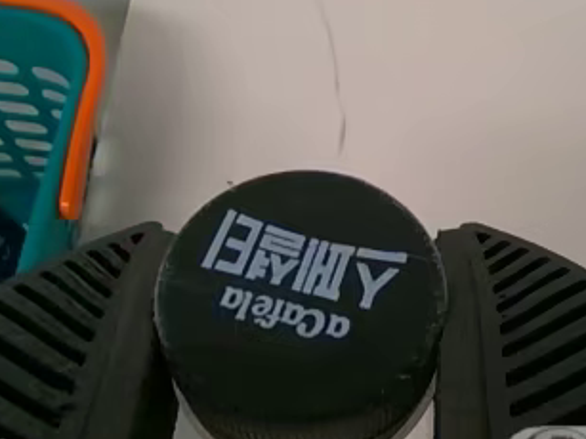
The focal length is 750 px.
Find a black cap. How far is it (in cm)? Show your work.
Position in the image: (302, 283)
Edge pixels: (158, 295), (436, 343)
Size in the image = √((436 - 158)² + (343 - 295)²) = 282 px
Real size ≈ 3.7 cm
Depth = focal length · real size / size in the image = 750 · 3.7 / 282 = 9.8 cm
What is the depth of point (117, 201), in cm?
37.6
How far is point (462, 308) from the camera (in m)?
0.102
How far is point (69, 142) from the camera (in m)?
0.315
